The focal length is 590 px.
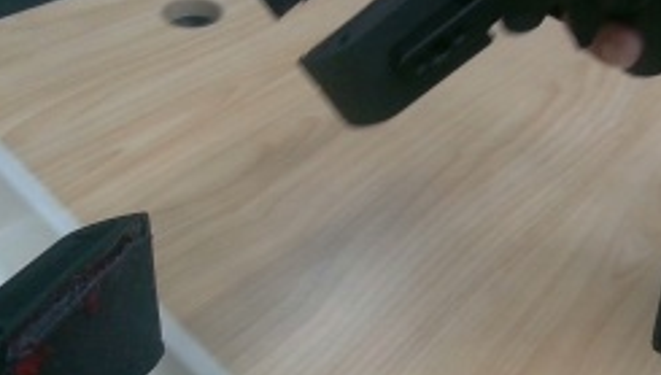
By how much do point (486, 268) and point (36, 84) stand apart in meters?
0.335

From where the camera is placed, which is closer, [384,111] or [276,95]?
[384,111]

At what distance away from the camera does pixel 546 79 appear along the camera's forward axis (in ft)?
1.566

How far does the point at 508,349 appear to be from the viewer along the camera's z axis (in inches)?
11.84

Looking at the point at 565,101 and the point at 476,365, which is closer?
the point at 476,365

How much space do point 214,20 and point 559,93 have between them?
29.0cm

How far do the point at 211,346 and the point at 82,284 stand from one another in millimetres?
228

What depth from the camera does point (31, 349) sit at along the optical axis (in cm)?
6.4

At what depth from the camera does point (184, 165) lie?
1.247 feet

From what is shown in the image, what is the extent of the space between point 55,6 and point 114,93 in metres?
0.133

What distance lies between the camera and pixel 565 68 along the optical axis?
49.0 centimetres

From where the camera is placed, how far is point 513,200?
1.239ft

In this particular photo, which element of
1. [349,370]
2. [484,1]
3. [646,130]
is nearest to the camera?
[484,1]

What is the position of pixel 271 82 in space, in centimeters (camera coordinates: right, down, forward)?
(-4.4, -7.8, 44.9)

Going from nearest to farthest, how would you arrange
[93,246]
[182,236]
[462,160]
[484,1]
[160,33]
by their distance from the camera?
[93,246] < [484,1] < [182,236] < [462,160] < [160,33]

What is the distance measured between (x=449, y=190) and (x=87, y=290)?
0.325 metres

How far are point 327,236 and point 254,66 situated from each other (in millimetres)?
177

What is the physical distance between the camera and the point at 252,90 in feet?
1.445

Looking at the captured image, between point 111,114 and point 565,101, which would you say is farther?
point 565,101

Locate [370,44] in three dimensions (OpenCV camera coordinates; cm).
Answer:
(0.9, -3.0, 12.7)

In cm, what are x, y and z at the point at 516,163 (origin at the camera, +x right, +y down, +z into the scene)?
(13.0, -1.7, 40.4)

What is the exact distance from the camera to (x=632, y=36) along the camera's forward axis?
0.581 feet

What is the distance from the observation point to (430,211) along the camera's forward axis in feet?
1.202
